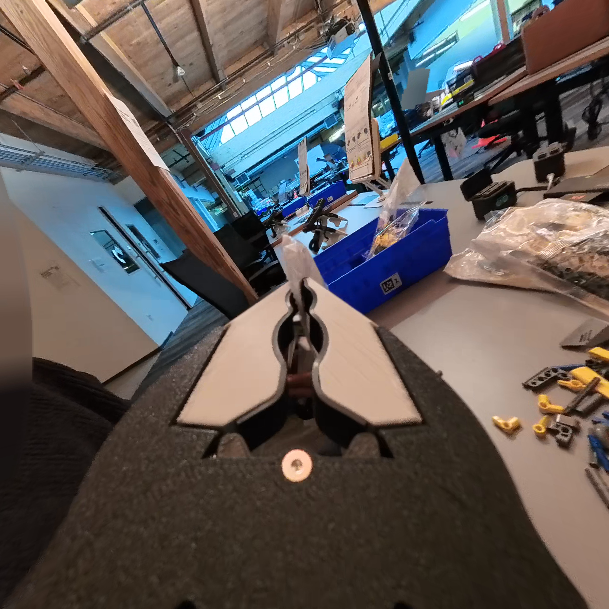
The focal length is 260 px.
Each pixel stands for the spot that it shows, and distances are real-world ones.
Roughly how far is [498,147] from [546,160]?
3881 mm

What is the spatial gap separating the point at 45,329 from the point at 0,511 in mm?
4639

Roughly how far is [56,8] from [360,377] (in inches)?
154.72

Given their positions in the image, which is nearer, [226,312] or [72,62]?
[226,312]

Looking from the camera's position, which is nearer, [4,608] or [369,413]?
[369,413]

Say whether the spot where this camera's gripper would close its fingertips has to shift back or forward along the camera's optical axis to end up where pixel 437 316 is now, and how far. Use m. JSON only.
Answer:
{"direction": "forward", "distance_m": 0.251}

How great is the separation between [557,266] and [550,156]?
0.410 m

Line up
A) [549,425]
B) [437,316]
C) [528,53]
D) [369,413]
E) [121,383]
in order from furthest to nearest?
[121,383], [528,53], [437,316], [549,425], [369,413]

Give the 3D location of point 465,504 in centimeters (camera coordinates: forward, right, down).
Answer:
(4.9, 3.1, 3.8)

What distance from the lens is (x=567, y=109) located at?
10.359ft

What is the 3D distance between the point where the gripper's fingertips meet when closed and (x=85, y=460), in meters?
0.311

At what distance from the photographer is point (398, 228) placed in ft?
1.635

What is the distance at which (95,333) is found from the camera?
11.966 ft

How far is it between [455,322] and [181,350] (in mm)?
3681

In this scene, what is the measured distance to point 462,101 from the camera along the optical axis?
6.491 ft

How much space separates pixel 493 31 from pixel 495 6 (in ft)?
1.347

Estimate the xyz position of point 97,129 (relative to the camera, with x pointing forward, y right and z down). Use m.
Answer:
(1.472, -1.194, -1.008)

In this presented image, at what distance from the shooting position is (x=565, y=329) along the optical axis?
0.934 ft

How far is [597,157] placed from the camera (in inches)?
21.08

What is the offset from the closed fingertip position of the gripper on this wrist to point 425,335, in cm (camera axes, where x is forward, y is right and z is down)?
(23.3, 18.3, 6.1)

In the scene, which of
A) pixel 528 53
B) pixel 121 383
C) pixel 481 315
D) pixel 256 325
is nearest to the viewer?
pixel 256 325

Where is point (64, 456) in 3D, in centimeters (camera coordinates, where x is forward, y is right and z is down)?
(25.6, -24.0, 15.2)

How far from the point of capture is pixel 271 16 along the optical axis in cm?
433.3

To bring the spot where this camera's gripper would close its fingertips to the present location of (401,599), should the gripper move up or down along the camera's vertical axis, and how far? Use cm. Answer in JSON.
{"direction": "down", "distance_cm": 5.7}

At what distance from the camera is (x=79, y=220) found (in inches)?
153.65

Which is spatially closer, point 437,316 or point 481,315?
point 481,315

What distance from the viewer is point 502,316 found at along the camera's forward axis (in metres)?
0.342
